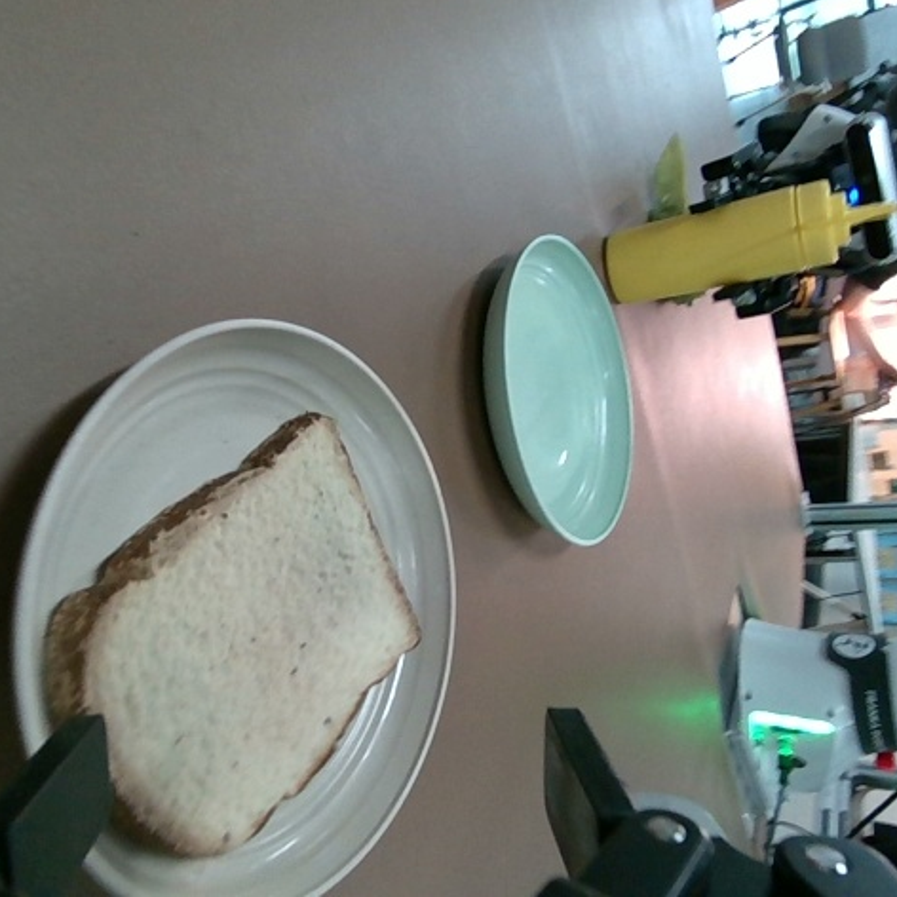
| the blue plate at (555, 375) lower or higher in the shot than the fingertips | Higher |
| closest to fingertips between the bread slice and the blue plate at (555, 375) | The bread slice |
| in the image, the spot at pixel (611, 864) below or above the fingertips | Below |
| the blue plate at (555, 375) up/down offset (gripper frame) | 83 mm up |
